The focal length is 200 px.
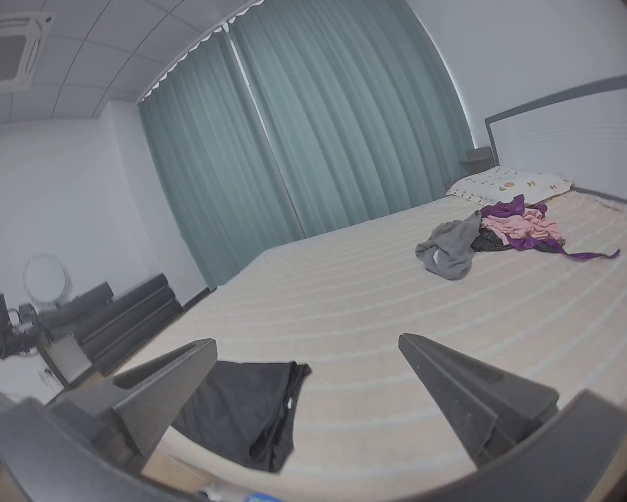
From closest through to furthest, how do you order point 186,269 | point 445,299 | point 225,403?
1. point 225,403
2. point 445,299
3. point 186,269

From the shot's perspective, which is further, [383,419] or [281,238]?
[281,238]

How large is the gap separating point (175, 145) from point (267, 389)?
2.618m

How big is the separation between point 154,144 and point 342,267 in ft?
9.181

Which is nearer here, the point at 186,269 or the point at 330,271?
the point at 330,271

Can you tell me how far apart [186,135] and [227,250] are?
1408 mm

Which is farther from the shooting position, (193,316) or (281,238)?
(281,238)

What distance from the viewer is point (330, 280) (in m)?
0.757

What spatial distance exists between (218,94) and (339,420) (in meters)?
2.461

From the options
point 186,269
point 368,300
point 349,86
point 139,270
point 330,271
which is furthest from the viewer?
point 186,269

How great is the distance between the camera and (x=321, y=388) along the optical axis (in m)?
0.338

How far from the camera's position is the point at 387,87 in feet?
4.207

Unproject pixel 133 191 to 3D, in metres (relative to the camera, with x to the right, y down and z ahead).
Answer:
(-2.058, -0.654, 1.716)

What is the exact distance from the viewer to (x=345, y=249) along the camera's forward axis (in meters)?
1.033

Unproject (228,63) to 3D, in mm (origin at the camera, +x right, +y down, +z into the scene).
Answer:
(-829, -1867, 1407)

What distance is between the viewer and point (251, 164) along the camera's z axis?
68.83 inches

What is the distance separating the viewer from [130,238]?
178.0 cm

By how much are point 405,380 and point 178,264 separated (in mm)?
2600

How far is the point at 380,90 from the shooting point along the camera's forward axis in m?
1.303

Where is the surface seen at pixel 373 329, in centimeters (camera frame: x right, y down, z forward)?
(14.1, 18.2, 44.4)

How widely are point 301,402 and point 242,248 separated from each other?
196.2 cm

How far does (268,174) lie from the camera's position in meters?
1.750

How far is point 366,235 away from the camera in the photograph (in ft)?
3.727
